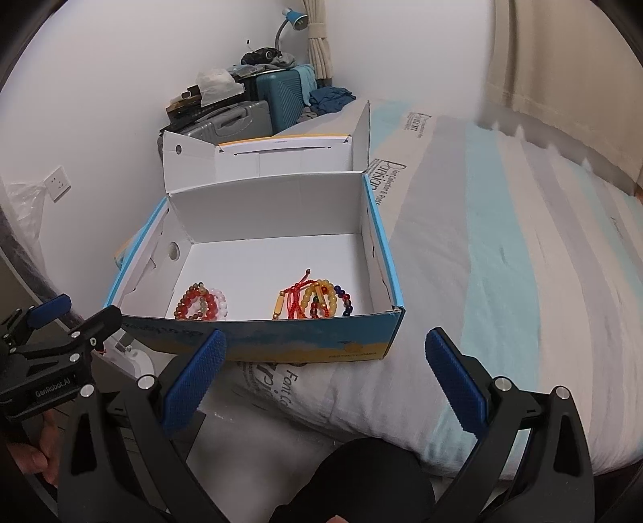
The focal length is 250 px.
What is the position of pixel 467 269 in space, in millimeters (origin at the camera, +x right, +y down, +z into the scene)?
(231, 11, 370)

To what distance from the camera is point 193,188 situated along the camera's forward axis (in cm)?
34.7

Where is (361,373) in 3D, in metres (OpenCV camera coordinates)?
(0.039, 0.133, 0.276)

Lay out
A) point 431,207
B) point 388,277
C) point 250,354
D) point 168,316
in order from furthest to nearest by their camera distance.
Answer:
point 431,207 > point 168,316 > point 250,354 > point 388,277

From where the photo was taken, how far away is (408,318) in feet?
1.052

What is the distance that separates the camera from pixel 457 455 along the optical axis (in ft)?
0.658

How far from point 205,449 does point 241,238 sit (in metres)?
0.753

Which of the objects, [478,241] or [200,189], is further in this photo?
[478,241]

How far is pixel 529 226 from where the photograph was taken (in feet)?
1.488

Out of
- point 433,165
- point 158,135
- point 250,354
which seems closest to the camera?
point 250,354

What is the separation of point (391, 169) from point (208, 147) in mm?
480

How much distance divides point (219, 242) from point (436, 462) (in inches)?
19.48

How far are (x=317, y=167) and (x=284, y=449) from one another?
83.0 centimetres

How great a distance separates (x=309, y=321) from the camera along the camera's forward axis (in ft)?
0.648

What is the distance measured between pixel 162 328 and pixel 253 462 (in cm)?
68.5

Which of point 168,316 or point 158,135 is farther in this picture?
point 158,135

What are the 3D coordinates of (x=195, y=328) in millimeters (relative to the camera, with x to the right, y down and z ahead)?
(-126, 61, 203)

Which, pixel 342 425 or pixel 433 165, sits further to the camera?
pixel 433 165

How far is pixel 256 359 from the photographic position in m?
0.276

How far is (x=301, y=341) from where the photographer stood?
0.755 ft

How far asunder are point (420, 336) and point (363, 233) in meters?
0.188

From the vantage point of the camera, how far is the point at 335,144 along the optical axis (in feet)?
1.782

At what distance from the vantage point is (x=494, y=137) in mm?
855
